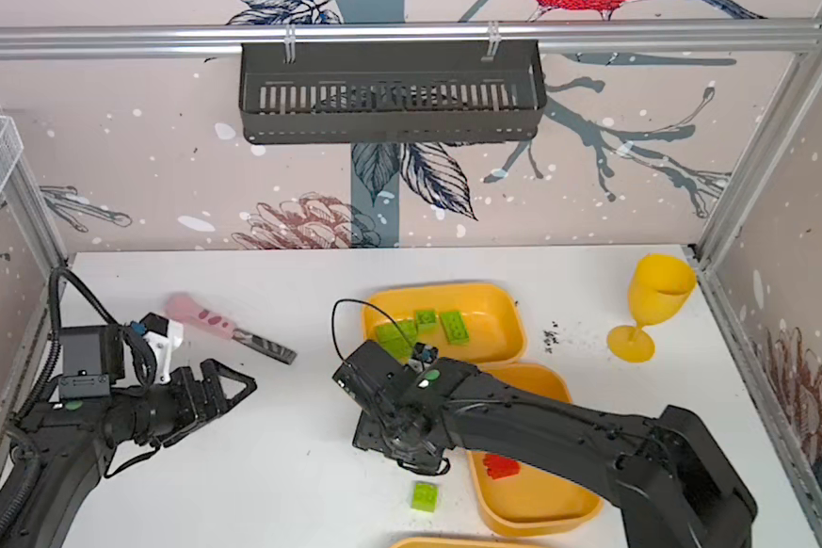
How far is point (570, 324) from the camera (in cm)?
115.4
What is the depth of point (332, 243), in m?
1.284
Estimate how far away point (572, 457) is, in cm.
55.8
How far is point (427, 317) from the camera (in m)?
1.135
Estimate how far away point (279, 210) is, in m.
1.234
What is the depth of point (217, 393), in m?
0.763
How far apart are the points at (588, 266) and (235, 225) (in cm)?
65.5
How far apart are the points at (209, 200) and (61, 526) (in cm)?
77.3
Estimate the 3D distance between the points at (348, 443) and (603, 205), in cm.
64.4
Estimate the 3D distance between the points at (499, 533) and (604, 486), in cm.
39.1
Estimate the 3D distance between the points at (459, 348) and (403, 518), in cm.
30.5
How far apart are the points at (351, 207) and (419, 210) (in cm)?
12.3
